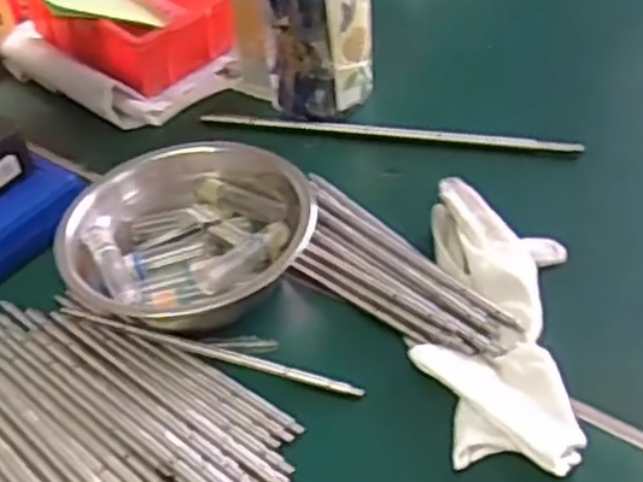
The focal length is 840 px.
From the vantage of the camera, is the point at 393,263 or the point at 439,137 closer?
the point at 393,263

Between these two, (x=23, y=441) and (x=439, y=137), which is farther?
(x=439, y=137)

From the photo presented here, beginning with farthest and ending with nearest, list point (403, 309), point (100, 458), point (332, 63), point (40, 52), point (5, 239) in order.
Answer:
point (40, 52)
point (332, 63)
point (5, 239)
point (403, 309)
point (100, 458)

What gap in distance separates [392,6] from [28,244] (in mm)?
449

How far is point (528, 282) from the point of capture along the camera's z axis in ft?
1.381

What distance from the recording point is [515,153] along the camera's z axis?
511mm

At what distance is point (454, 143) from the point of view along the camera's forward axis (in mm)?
526

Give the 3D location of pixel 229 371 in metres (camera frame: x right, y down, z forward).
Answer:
(-0.045, 0.064, 0.409)

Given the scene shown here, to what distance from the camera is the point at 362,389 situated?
39.0 centimetres

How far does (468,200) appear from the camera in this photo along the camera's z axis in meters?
0.454

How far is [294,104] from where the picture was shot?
56.1cm

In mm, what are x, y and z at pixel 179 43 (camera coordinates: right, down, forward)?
(-99, -137, 583)

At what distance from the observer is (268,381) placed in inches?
15.83

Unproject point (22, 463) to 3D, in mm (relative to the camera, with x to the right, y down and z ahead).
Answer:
(-131, 97, 365)

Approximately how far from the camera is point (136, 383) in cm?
39.7

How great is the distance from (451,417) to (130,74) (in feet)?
1.131

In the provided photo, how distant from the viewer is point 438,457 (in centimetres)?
36.0

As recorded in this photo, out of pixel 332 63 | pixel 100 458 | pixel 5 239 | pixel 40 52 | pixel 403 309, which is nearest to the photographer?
pixel 100 458

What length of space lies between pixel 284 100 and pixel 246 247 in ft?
0.582

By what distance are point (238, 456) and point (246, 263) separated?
0.098 m

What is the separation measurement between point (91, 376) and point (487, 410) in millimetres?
183

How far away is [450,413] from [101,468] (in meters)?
0.154

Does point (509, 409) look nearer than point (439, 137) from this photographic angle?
Yes
